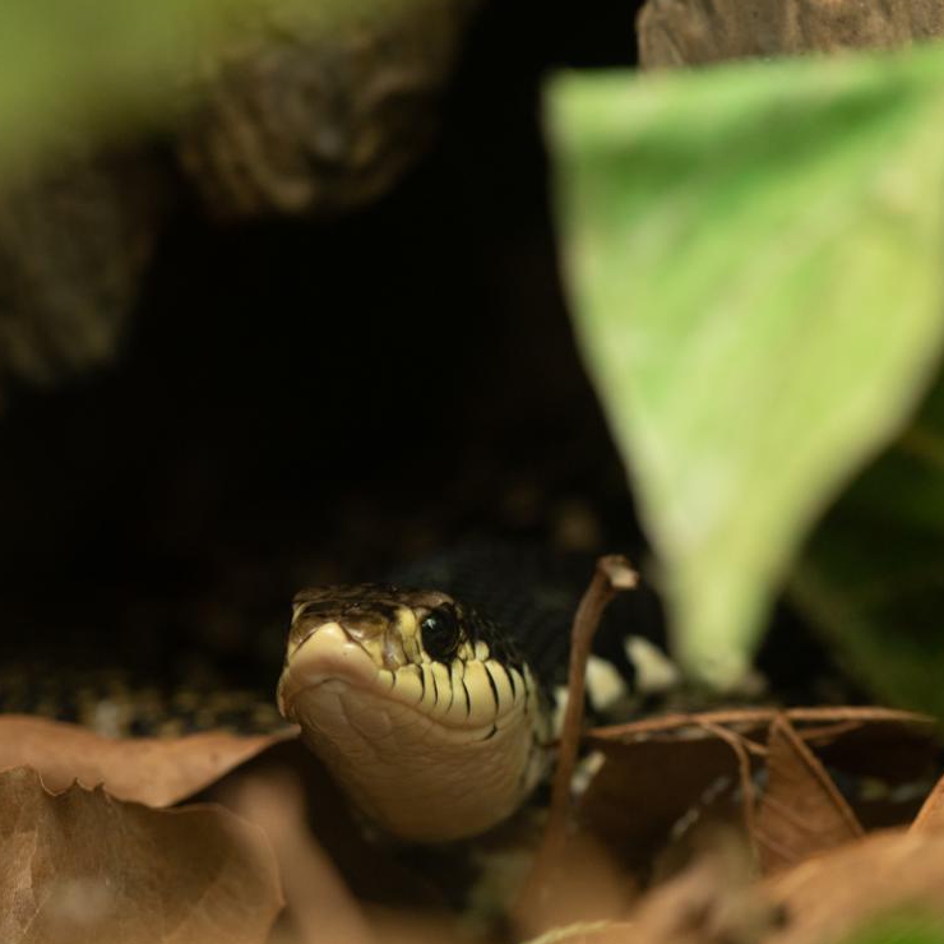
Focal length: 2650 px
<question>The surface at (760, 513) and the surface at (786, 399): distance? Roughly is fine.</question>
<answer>The distance is about 1 centimeter.</answer>
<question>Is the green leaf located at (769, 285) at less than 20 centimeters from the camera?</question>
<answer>no</answer>
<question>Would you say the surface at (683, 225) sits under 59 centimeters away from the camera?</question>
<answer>yes</answer>
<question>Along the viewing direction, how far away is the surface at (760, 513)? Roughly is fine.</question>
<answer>I'd estimate 23 centimeters.</answer>
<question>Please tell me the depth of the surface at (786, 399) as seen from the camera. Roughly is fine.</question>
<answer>24 centimeters.</answer>
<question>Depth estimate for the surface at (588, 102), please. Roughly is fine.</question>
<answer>25 centimeters, roughly.</answer>
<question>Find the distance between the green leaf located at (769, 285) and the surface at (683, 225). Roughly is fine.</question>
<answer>They're about 1 centimeter apart.</answer>
